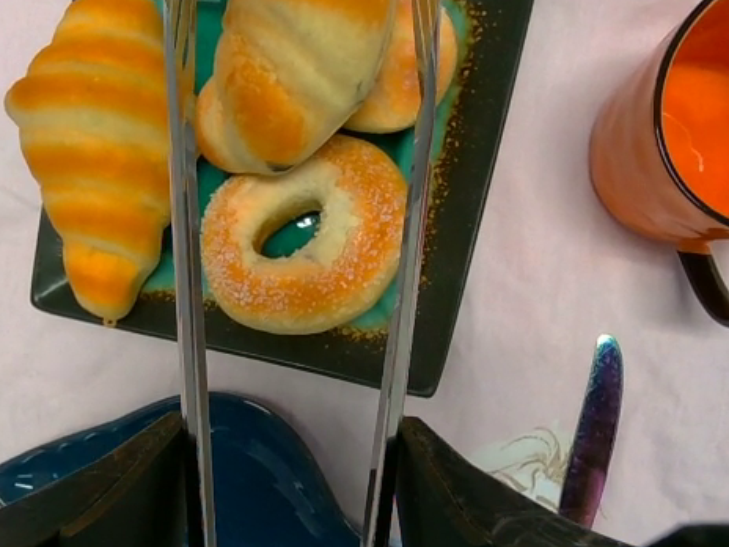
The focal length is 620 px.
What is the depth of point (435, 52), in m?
0.25
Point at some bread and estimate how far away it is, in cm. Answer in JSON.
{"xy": [391, 109], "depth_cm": 25.8}
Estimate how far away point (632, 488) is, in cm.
30.0
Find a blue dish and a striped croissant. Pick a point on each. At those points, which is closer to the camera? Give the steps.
Blue dish: pixel (286, 538), depth ≈ 31.3 cm
Striped croissant: pixel (87, 106), depth ≈ 25.0 cm
Comparison: 25.0 < 31.3
Closer to the camera: striped croissant
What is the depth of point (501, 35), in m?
0.27
